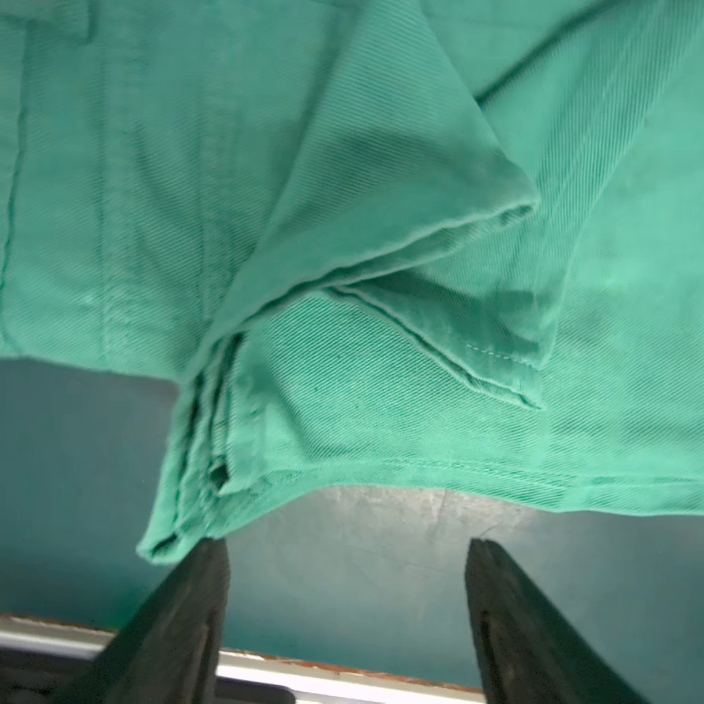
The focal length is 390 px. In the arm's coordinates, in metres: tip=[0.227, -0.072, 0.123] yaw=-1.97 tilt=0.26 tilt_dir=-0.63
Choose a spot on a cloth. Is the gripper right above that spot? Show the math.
Cloth: at (516, 250)
Going straight down, the gripper lands at: (340, 423)
Gap right in the picture ≈ 0.078 m
Gap up in the picture ≈ 0.070 m
Picture right, in the arm's axes = (cos(yaw), sin(yaw)) = (cos(-1.97), sin(-1.97)) = (-0.389, -0.921)
Picture up, in the arm's axes = (-sin(yaw), cos(yaw)) = (0.921, -0.389)
Move = gap right × picture right + gap up × picture up = 0.078 × (-0.389, -0.921) + 0.070 × (0.921, -0.389) = (0.034, -0.099) m
New position = tip + move = (0.227, -0.072) + (0.034, -0.099) = (0.261, -0.171) m
Length of the move = √(0.034² + (-0.099)²) = 0.105 m
Lined up (within 0.02 m)? 0.105 ≥ 0.02, so no
